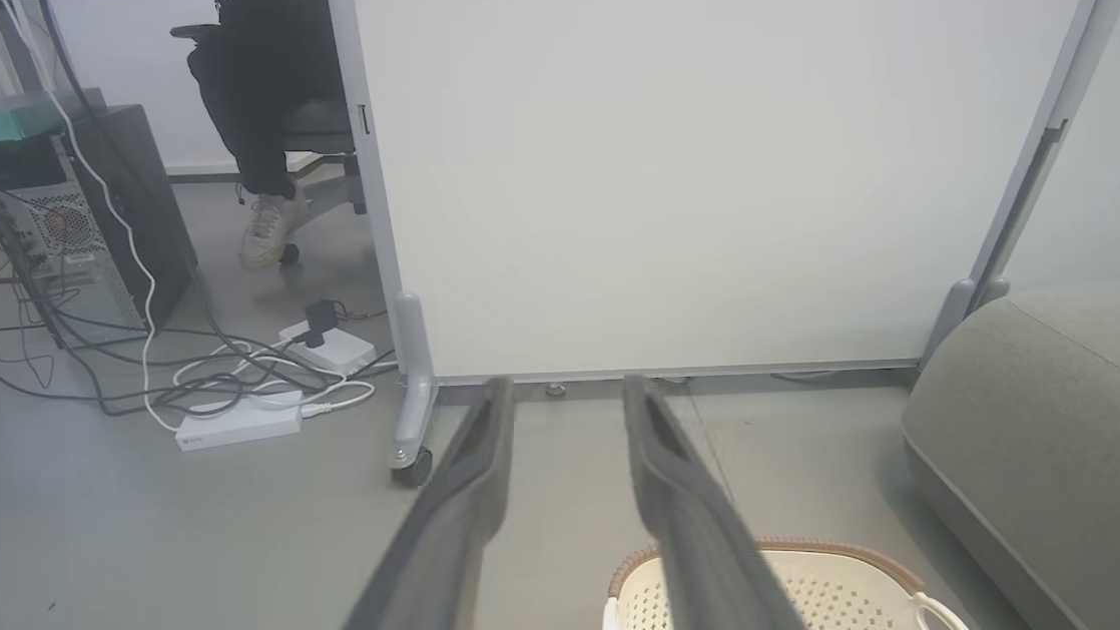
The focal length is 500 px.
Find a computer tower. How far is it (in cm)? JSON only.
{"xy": [63, 236], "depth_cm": 93.6}
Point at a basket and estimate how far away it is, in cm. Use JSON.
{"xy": [861, 602], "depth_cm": 46.9}
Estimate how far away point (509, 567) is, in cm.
61.5
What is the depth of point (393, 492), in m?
0.719
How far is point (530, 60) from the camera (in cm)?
60.1
